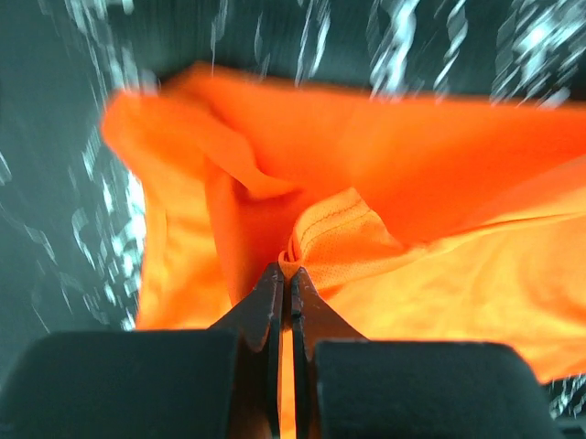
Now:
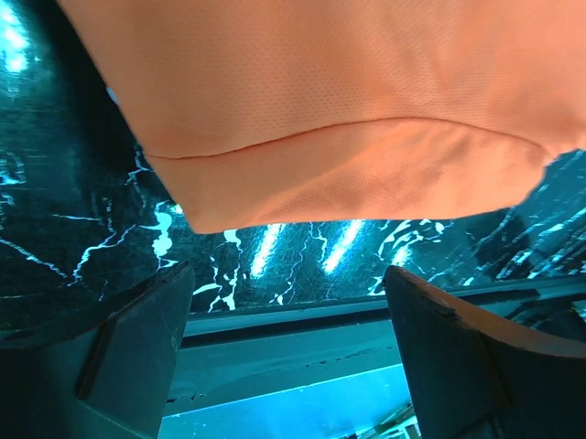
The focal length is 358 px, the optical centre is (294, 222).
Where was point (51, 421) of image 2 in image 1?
on the gripper
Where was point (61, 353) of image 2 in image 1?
on the gripper
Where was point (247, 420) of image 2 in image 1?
out of view
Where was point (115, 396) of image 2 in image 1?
on the gripper
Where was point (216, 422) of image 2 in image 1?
out of view
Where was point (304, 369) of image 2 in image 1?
out of view
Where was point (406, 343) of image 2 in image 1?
on the gripper
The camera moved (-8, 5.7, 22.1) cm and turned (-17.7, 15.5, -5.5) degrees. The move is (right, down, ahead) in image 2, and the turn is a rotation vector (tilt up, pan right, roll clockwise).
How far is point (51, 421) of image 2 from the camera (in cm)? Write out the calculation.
In image 1: it moves with the camera, so can't triangulate
Depth ≈ 6.5 cm
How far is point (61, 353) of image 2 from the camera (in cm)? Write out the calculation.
In image 1: it moves with the camera, so can't triangulate
Depth ≈ 6.3 cm
